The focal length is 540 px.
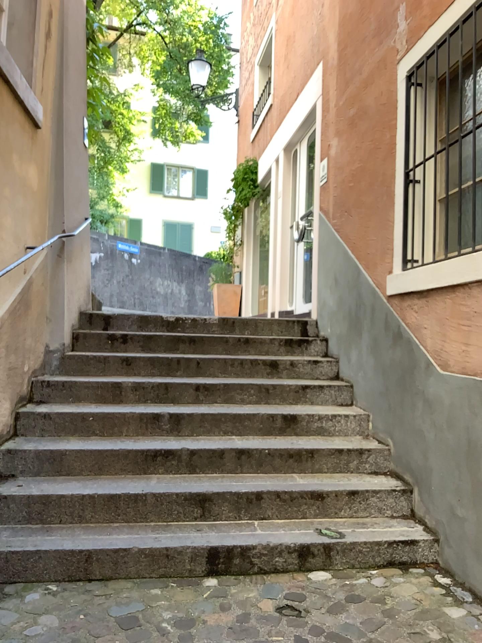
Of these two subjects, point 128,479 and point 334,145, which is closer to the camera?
point 128,479

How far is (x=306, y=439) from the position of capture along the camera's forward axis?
3.41 meters

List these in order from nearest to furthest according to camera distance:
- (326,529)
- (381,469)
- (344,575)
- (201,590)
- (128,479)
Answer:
(201,590), (344,575), (326,529), (128,479), (381,469)

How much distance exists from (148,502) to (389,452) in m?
1.51

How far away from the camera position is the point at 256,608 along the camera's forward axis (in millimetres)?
2260

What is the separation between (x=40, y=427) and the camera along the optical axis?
131 inches

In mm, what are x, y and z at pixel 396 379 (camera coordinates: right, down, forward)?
(942, 363, 3285)

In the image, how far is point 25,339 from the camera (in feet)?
11.0

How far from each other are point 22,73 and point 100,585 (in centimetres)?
305

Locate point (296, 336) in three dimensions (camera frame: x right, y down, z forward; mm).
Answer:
(478, 149, 4754)

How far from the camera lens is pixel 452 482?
2.62 meters

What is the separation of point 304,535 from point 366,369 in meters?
1.40

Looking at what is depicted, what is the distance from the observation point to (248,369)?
4.19 meters

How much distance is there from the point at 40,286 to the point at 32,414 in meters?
0.83

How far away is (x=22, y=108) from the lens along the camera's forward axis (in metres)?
3.22

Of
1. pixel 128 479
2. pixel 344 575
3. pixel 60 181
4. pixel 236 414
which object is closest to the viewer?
pixel 344 575

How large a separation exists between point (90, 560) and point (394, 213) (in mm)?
2600

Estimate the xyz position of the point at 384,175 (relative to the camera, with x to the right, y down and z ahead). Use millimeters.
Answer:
(941, -952, 3572)

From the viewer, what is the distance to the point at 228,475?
3.12 metres

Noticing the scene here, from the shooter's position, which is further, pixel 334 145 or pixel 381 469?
pixel 334 145

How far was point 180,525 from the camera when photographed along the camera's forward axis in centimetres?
274

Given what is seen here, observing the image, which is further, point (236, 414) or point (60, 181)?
point (60, 181)

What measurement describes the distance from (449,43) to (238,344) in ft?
8.52
